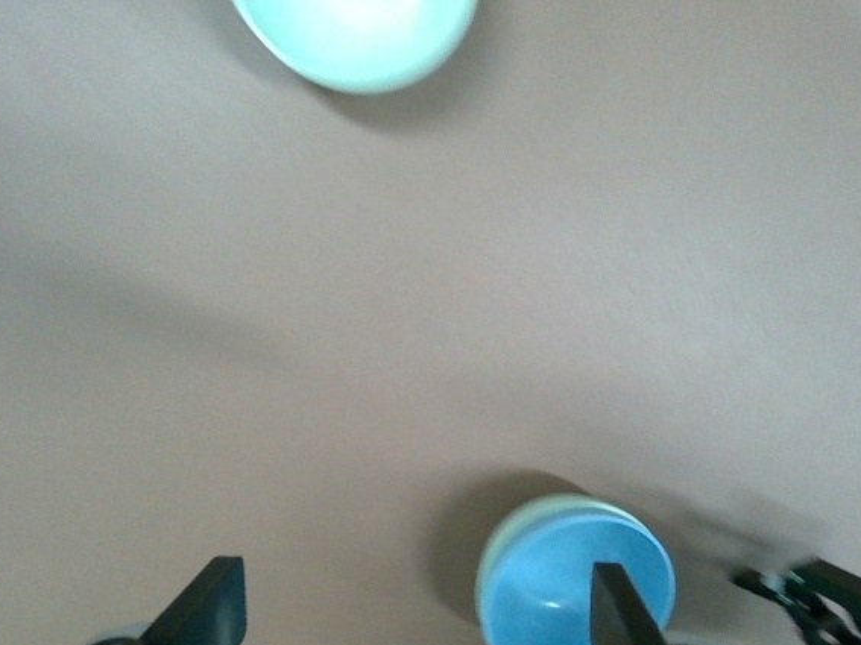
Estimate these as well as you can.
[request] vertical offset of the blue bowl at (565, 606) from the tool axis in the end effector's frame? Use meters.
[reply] down 0.144 m
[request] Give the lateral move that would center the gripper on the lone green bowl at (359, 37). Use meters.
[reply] left 0.048 m
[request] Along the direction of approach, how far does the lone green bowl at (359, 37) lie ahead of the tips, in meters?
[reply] around 0.210 m
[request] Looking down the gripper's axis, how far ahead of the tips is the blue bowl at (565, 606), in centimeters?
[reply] around 27.6 cm
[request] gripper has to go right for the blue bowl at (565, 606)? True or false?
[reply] true
